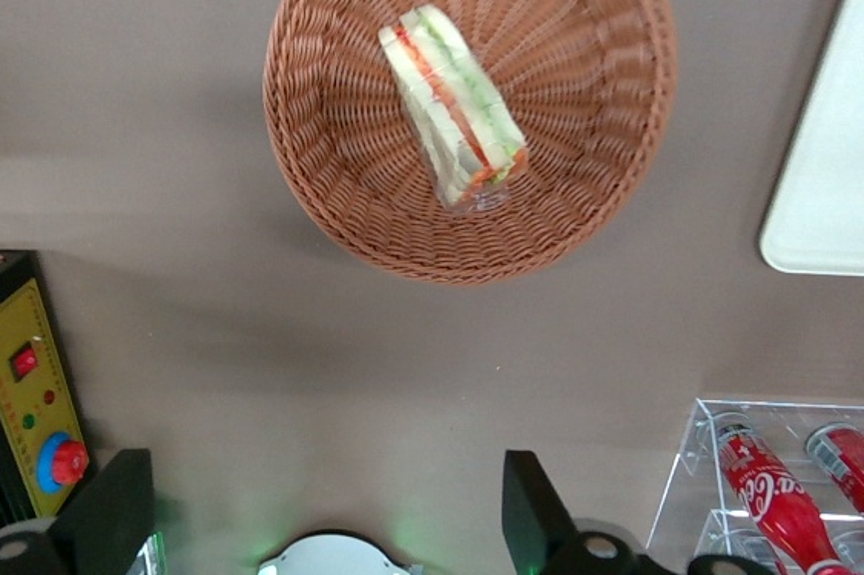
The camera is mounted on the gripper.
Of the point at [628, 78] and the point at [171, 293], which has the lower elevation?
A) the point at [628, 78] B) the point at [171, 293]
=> B
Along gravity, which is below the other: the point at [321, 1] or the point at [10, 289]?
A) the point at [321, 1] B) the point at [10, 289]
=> A
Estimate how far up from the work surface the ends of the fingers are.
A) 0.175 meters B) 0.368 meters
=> B
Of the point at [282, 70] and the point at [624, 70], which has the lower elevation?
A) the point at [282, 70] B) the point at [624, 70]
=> B
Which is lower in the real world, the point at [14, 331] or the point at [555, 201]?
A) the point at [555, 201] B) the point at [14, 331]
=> A
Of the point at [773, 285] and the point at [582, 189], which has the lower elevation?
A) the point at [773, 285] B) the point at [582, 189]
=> A
